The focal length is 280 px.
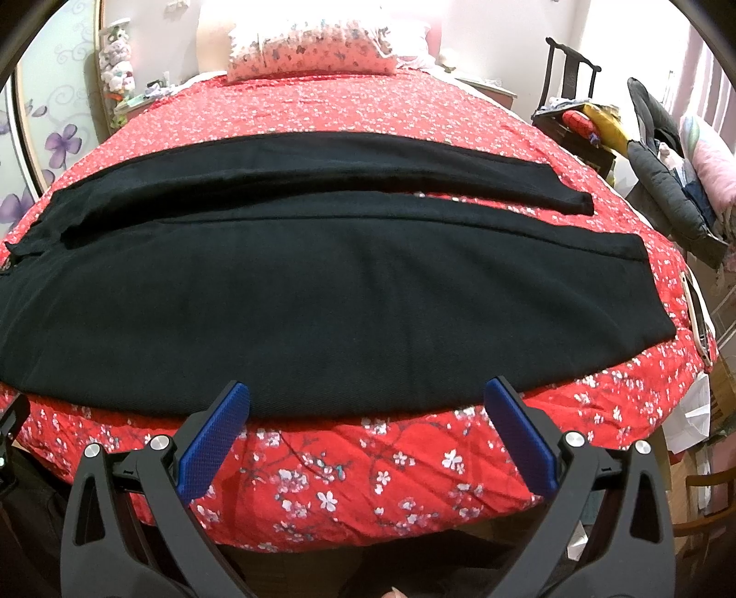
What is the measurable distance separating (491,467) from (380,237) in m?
0.159

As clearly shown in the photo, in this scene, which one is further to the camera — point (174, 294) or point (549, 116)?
point (549, 116)

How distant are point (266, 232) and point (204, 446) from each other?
15.9 cm

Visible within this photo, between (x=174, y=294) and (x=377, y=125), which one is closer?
(x=174, y=294)

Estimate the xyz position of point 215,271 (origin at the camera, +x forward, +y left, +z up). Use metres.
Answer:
(0.167, 0.101, 0.020)

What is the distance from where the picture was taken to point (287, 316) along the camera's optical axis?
0.152 metres

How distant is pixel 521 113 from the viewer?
153.7 cm

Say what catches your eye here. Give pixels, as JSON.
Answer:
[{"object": "phone", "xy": [697, 318]}, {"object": "dark chair", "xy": [571, 88]}]

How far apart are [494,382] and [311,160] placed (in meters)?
0.281

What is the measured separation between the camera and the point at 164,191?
207mm

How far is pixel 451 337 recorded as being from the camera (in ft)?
0.505

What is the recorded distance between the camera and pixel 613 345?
160 millimetres

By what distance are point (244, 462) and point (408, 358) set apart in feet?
0.320

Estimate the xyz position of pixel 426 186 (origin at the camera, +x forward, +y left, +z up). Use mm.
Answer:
(256, -55, 111)

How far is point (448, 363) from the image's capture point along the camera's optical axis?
0.476 ft

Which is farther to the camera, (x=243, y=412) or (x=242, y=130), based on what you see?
(x=242, y=130)

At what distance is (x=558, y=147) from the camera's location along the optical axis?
503mm

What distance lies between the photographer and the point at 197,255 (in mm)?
174
